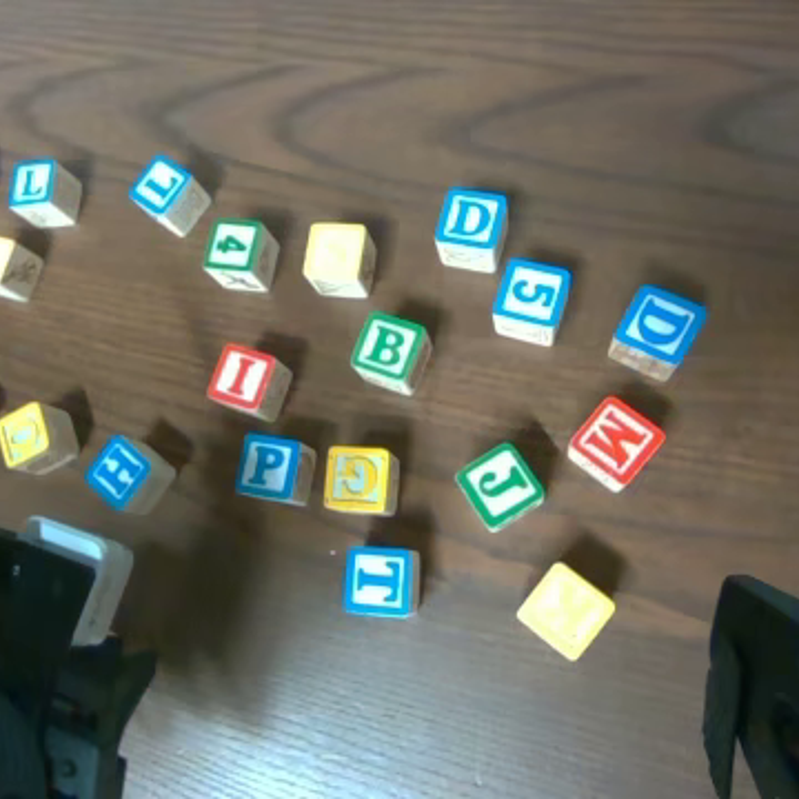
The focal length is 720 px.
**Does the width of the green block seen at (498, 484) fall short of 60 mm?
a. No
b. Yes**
b. Yes

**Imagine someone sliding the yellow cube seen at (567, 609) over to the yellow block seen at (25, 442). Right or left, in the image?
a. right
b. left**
b. left

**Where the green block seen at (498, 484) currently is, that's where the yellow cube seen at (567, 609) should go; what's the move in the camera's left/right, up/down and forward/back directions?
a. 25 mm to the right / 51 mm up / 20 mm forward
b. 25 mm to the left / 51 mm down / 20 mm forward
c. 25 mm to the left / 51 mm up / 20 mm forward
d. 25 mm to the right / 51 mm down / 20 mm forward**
c. 25 mm to the left / 51 mm up / 20 mm forward

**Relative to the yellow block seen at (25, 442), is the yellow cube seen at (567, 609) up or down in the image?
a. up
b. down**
b. down

